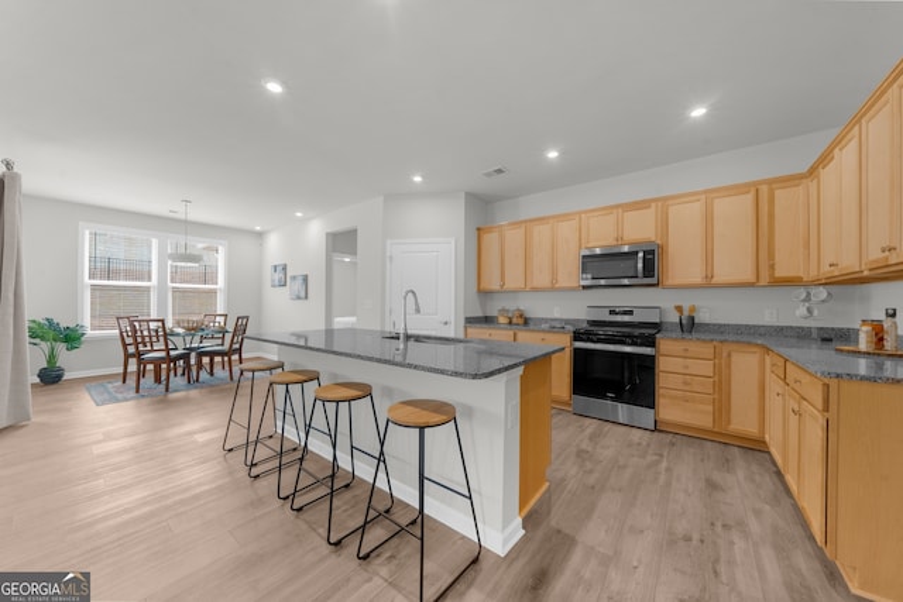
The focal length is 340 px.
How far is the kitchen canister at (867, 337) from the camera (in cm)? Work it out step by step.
Endpoints: (866, 320), (866, 351)
Actual span ≈ 19.5 cm
Apparent span = 351 - 320 = 31 px
Depth = focal length · actual span / apparent span = 340 · 19.5 / 31 = 213.9 cm
